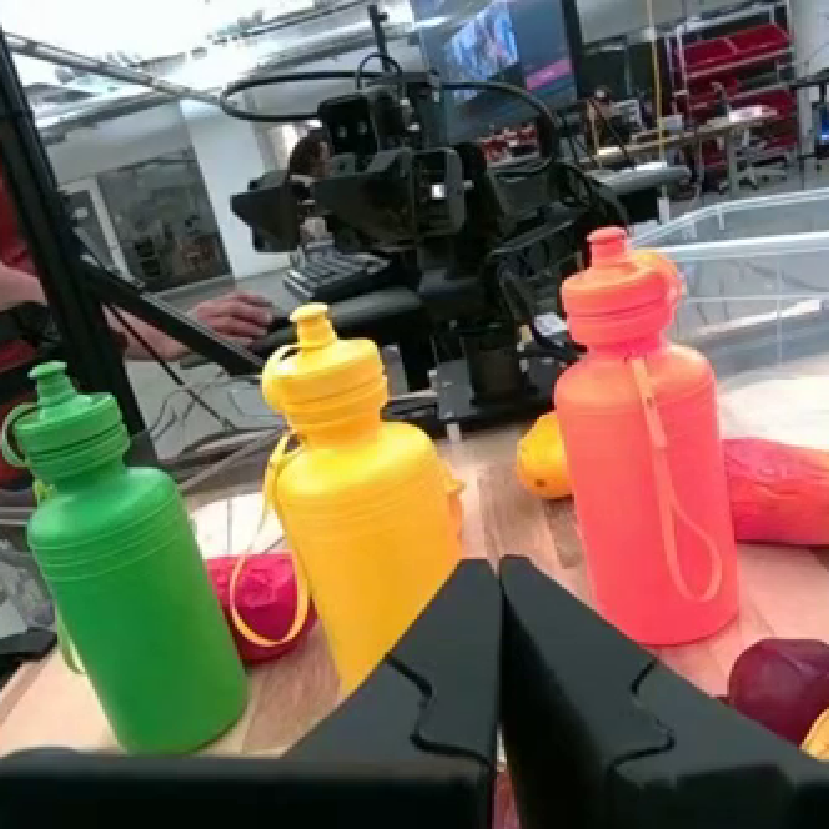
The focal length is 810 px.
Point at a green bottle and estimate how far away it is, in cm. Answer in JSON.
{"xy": [108, 525], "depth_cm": 35.8}
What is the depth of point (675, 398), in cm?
35.3
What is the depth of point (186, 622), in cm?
39.1
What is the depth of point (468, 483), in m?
0.656
